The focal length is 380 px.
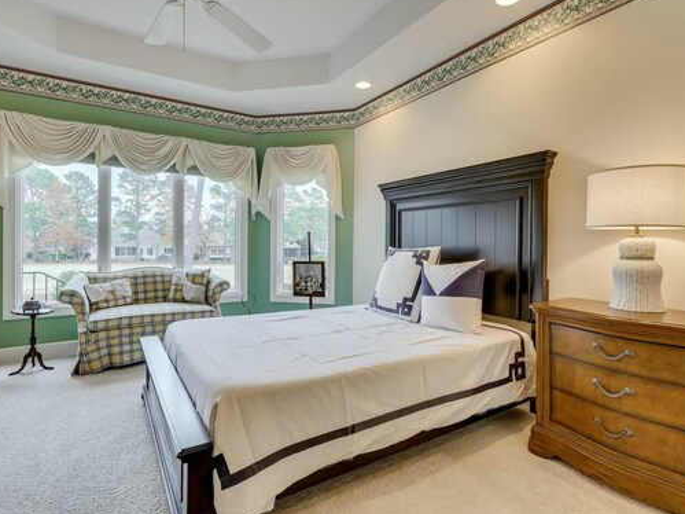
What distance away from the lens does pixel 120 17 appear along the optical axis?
3186 mm

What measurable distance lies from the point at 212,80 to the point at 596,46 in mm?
3352

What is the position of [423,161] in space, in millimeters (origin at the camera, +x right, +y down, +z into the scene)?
(764, -897, 3527)

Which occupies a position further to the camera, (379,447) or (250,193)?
(250,193)

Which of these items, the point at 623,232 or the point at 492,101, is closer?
the point at 623,232

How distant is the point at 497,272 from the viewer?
2773 mm

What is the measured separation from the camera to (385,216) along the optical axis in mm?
3961

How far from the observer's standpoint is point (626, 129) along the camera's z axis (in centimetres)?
213

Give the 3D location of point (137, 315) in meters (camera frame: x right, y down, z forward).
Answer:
(-1.90, 0.54, 3.60)

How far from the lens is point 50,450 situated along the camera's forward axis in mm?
2163

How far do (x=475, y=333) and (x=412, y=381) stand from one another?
2.35ft

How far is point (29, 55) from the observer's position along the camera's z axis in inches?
132

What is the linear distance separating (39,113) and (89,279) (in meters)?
1.69

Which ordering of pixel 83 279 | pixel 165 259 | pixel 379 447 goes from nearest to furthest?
pixel 379 447
pixel 83 279
pixel 165 259

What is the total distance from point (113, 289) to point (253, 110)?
8.26ft

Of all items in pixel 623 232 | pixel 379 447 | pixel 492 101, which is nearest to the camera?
pixel 379 447

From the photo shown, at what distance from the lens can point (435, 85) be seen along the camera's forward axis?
132 inches

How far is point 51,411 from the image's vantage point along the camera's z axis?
2.64 meters

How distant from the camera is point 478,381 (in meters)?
2.11

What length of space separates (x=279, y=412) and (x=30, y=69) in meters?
4.17

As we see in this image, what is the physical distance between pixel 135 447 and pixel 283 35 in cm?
334

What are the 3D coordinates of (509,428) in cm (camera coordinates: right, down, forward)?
(106, 107, 238)

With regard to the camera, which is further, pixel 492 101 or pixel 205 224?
pixel 205 224
